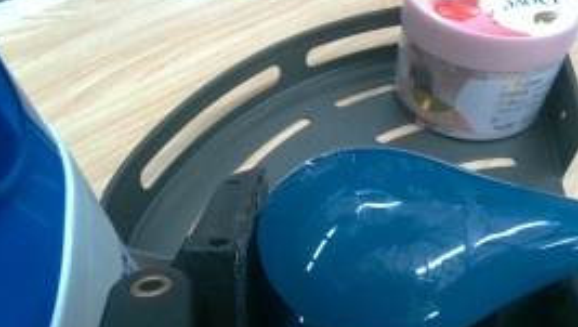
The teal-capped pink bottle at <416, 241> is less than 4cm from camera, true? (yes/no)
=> No.
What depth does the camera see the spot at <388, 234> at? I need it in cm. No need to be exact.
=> Around 7cm.
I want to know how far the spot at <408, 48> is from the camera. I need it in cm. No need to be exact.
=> Looks like 27cm.
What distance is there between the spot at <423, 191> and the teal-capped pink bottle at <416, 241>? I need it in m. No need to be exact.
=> About 0.01m apart.
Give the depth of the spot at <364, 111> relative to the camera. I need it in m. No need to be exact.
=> The depth is 0.30m.
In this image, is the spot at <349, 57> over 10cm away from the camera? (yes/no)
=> Yes.
